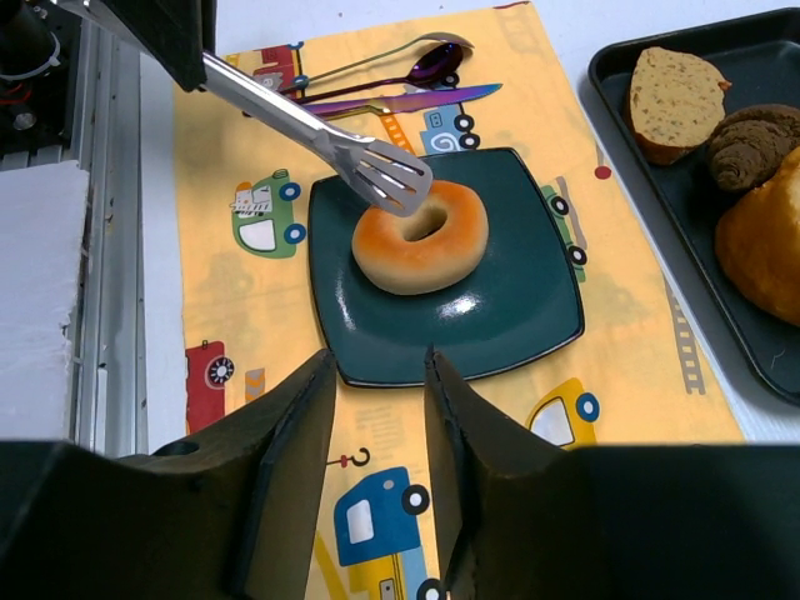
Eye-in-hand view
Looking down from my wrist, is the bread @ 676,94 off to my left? no
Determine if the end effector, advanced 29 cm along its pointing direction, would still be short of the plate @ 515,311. no
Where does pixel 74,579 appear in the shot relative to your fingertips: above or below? below
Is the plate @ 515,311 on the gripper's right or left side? right
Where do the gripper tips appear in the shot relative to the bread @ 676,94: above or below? below
